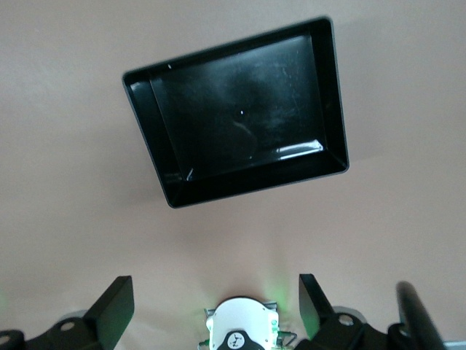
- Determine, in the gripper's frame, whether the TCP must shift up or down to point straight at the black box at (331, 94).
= Up.
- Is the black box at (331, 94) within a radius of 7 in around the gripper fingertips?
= No.
